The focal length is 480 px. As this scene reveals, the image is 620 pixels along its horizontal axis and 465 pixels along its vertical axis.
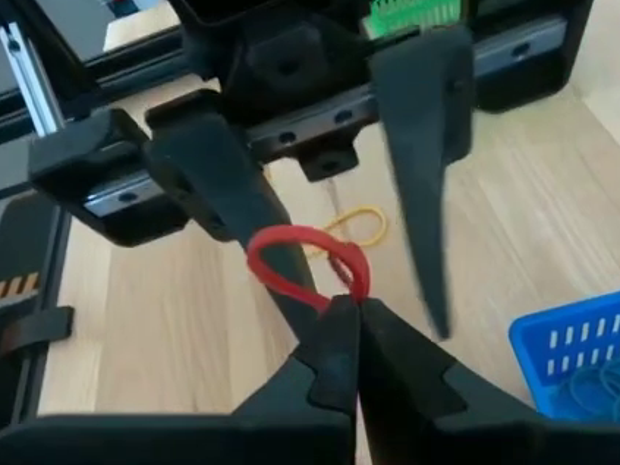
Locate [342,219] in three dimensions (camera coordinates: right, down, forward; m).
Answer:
(0.023, -0.009, 0.334)

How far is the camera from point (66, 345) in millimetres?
337

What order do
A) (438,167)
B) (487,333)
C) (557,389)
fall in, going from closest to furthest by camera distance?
(438,167) → (557,389) → (487,333)

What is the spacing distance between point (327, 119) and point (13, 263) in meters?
1.746

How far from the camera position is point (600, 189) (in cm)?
29.2

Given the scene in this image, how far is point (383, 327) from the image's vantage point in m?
0.087

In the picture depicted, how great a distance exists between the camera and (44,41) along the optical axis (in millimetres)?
446

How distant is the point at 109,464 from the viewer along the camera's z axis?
0.036 meters

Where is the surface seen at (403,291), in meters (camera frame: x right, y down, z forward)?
(0.057, 0.036, 0.290)

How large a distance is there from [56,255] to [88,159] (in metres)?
0.287

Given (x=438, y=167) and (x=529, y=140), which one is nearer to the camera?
(x=438, y=167)

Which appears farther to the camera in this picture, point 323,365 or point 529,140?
point 529,140

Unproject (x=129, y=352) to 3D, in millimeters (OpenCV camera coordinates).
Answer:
(-121, 80, 319)

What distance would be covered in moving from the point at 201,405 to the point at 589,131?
1.015 feet

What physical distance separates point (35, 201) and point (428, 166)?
6.348 feet

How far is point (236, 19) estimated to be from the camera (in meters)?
0.140

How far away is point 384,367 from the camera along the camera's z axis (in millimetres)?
78

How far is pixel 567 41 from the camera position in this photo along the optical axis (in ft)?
0.492

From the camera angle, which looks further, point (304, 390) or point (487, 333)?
point (487, 333)

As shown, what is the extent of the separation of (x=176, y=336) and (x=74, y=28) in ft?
8.294

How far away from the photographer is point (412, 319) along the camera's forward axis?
278 mm

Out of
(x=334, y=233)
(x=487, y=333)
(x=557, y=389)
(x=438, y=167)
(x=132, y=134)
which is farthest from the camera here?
(x=334, y=233)

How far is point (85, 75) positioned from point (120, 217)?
0.387 meters
